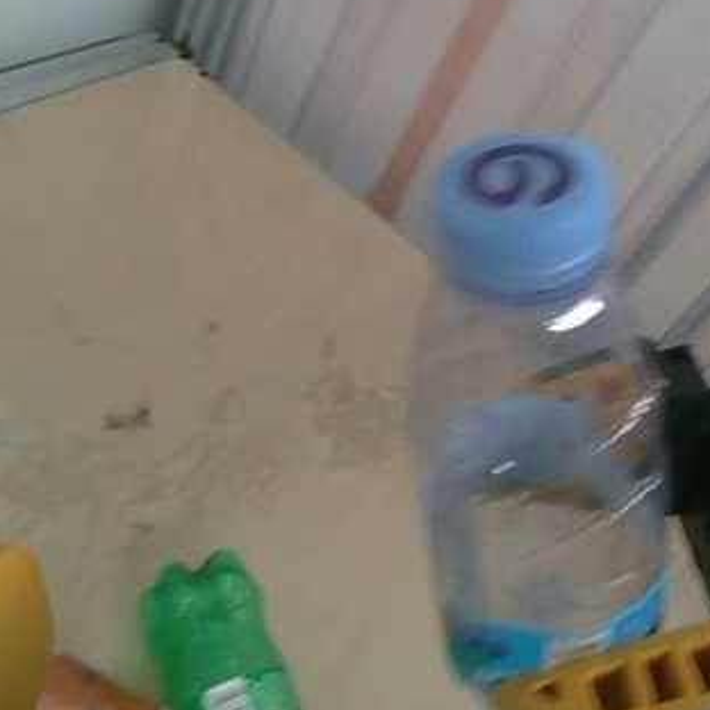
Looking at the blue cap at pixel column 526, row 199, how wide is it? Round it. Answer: approx. 3 centimeters
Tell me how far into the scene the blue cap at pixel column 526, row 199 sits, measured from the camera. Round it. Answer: approx. 15 centimeters
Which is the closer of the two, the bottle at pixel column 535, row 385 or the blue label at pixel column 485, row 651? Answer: the bottle
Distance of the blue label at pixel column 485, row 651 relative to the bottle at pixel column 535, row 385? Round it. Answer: approx. 8 centimeters
